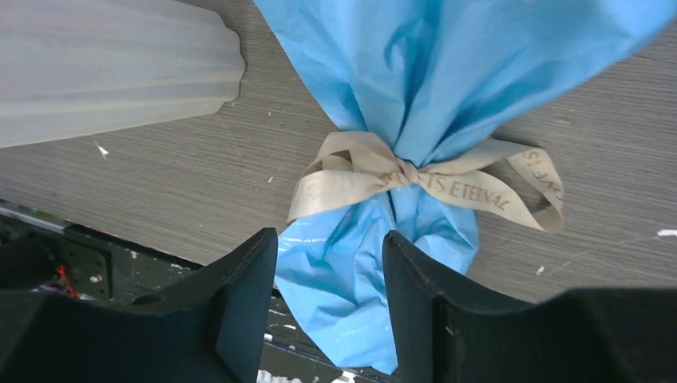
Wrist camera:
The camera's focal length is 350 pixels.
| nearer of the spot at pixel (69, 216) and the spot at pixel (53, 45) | spot at pixel (53, 45) |
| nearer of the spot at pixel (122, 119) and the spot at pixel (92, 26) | spot at pixel (92, 26) |
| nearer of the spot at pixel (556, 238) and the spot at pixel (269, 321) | spot at pixel (556, 238) |
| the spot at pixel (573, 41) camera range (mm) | 150 |
